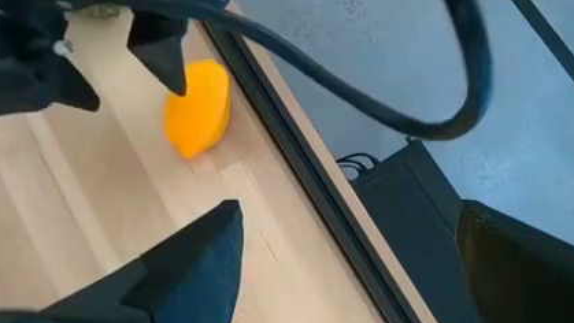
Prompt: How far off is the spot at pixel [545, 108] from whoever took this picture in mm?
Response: 1390 mm

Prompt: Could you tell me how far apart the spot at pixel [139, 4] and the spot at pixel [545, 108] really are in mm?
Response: 1508 mm

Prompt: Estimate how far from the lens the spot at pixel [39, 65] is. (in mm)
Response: 172 mm

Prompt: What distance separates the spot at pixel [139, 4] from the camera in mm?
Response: 186 mm

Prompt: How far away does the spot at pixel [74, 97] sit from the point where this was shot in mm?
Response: 279 mm

